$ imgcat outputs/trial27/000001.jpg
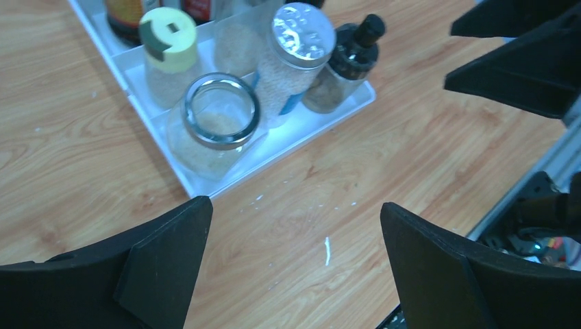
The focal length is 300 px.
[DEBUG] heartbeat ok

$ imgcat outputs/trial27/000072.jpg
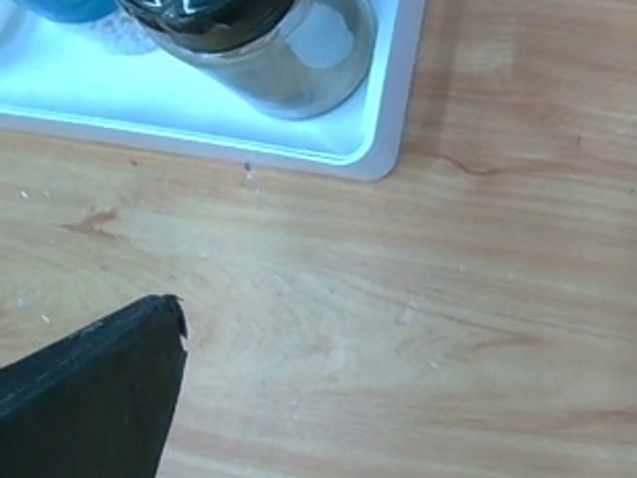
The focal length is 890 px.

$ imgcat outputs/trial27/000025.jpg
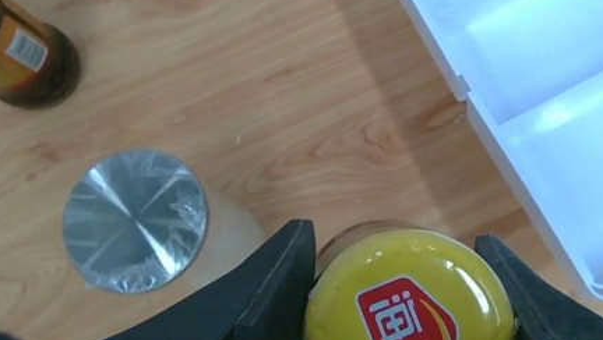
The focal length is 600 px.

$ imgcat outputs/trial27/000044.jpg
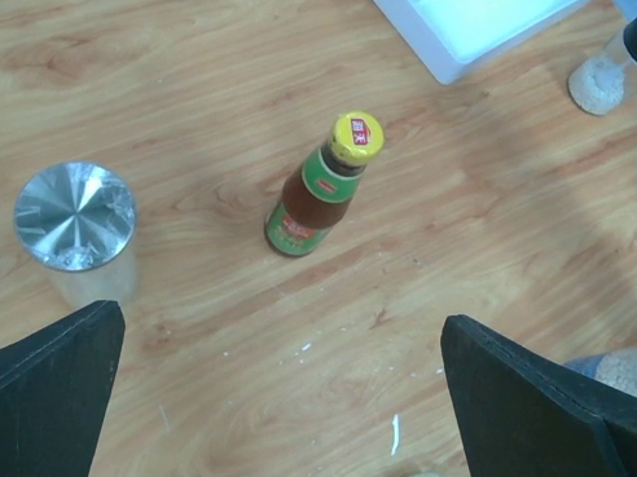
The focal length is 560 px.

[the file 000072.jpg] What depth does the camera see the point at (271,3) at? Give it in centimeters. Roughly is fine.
26 cm

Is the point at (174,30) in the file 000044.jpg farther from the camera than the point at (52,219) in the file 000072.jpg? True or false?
true

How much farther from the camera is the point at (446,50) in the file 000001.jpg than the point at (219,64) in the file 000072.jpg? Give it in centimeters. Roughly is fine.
23 cm

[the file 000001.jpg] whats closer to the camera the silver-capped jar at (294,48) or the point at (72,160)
the silver-capped jar at (294,48)

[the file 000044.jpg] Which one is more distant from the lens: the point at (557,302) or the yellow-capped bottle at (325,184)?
the point at (557,302)

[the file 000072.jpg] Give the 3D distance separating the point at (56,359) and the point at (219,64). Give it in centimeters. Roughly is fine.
19 cm

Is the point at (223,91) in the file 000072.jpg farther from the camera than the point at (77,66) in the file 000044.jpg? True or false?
false

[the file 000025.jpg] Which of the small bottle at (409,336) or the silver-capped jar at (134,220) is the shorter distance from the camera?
the small bottle

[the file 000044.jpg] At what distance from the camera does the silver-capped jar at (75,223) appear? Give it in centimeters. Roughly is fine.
32 cm

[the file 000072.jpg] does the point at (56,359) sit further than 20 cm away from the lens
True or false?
false

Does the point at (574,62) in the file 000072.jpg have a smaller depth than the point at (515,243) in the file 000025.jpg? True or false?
true

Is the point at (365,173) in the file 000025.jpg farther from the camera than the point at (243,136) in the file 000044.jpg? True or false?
false

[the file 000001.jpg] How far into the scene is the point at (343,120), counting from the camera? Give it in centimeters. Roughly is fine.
41 cm

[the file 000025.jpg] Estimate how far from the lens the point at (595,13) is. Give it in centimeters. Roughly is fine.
36 cm

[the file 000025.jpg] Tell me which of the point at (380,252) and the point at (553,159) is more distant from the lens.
the point at (553,159)

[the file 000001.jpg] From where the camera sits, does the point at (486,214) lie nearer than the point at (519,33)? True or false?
false

